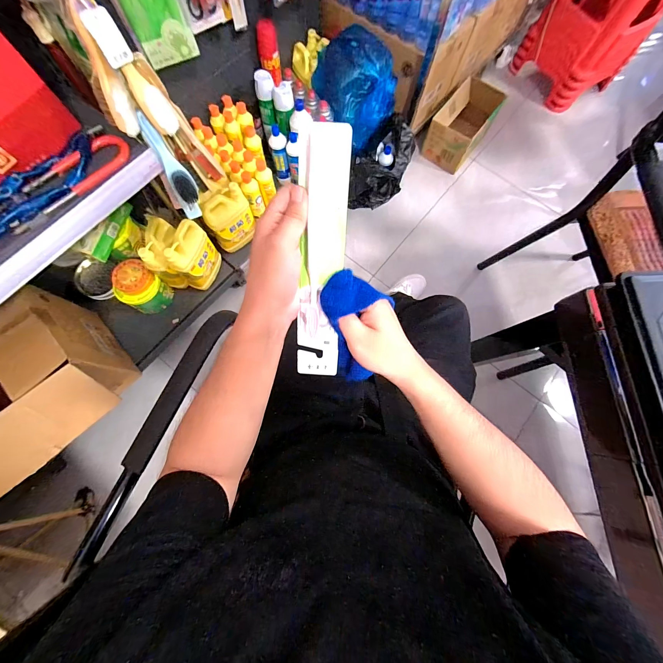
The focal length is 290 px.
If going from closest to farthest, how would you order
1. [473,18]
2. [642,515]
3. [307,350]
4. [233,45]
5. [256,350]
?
[256,350] → [307,350] → [642,515] → [233,45] → [473,18]

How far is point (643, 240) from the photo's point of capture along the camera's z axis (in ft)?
2.25

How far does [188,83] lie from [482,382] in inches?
53.49

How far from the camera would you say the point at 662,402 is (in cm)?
35.0

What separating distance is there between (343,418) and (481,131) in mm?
1439

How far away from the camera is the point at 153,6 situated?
56.2 centimetres

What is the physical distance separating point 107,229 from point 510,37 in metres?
2.01

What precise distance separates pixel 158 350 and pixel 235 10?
986 mm

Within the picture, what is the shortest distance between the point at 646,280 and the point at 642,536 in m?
0.34

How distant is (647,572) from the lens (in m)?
0.37

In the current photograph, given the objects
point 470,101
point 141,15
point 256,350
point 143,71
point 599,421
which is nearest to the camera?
point 256,350

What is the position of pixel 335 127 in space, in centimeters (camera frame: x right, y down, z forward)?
(0.3, -17.3, 24.2)

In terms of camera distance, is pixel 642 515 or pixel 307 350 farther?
pixel 642 515

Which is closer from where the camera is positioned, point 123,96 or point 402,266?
point 123,96

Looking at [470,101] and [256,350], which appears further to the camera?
[470,101]

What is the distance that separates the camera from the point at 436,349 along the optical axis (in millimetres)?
549

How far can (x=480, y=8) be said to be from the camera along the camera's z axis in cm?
100.9

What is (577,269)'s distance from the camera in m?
1.20

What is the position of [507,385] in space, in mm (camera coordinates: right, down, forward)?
(659, 202, 1073)

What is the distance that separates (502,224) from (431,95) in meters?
0.59

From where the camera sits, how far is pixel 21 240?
518mm

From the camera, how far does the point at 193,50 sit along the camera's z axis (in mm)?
635

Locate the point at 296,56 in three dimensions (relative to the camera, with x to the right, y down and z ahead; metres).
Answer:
(-0.125, -0.980, 1.019)
